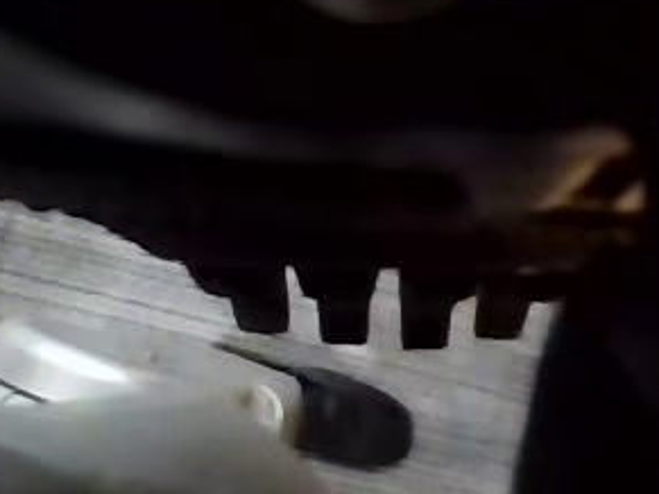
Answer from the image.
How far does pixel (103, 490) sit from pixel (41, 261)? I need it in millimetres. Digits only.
516
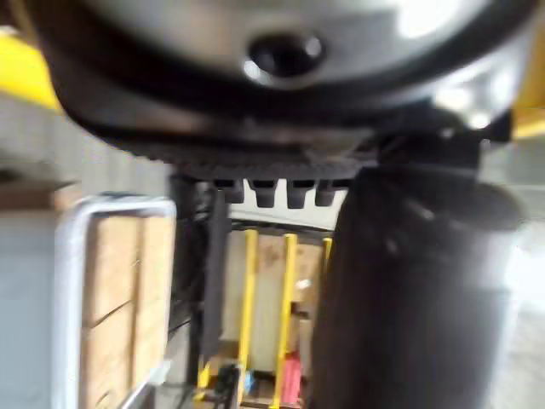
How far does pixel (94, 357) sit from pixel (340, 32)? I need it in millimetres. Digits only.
713
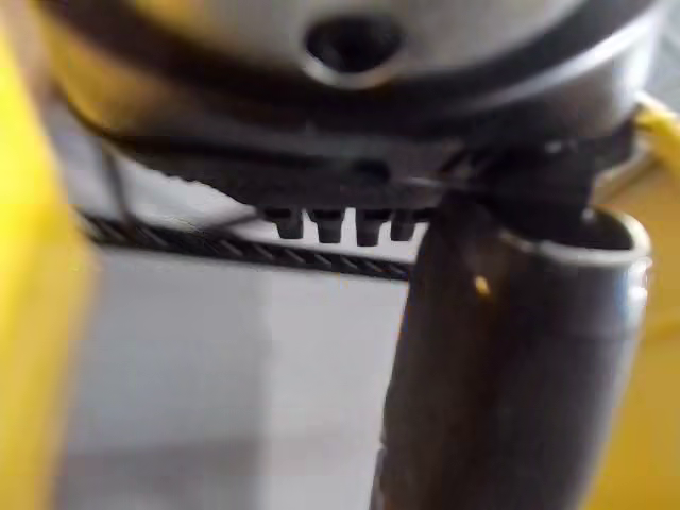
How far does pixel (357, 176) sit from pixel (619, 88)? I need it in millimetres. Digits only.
37
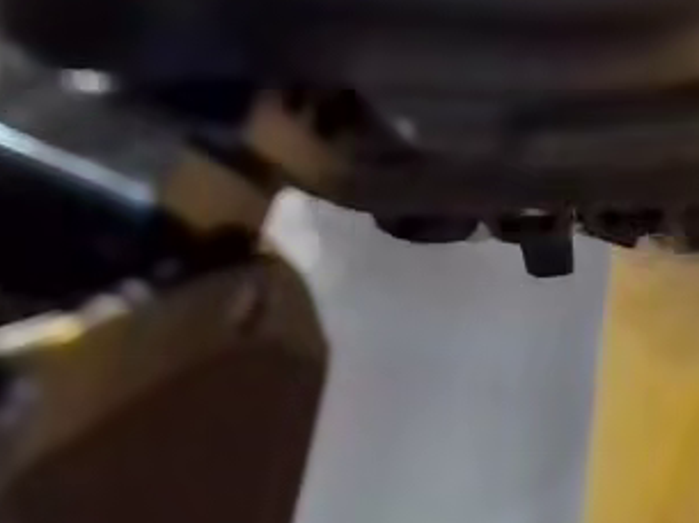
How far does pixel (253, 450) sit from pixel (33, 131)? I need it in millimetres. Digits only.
32
